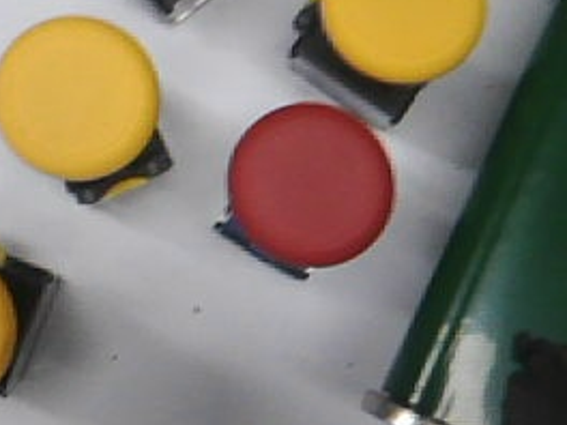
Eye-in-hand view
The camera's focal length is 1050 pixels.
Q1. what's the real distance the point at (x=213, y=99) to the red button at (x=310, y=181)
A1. Approx. 3.4 in.

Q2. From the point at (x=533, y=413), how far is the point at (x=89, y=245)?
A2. Approx. 8.2 in.

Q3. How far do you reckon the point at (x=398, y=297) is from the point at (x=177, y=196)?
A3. Approx. 2.8 in.

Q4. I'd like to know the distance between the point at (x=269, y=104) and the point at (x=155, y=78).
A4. Approx. 3.1 in.

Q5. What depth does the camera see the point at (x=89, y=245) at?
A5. Approx. 12.2 in.

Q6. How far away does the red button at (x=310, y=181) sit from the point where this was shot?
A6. Approx. 9.4 in.

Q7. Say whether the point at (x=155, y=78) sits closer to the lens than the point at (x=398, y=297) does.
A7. Yes.

